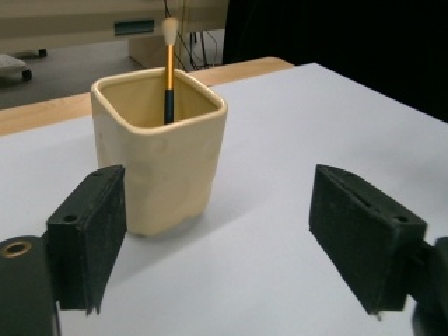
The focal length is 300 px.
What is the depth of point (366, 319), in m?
0.219
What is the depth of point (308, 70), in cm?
58.8
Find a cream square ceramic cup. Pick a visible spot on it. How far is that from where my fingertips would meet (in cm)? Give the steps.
Where the fingertips would meet: pixel (212, 188), depth ≈ 11.4 cm
Cream square ceramic cup: pixel (167, 154), depth ≈ 19.8 cm
Ahead = object depth - fingertip depth = 19.8 - 11.4 = 8.4 cm
Right of the fingertips ≈ -2.2 cm
Down from the fingertips ≈ -1.6 cm
Distance = √(ahead² + right² + down²) = √(8.4² + (-2.2)² + (-1.6)²) = 8.8 cm
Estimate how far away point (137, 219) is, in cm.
23.3
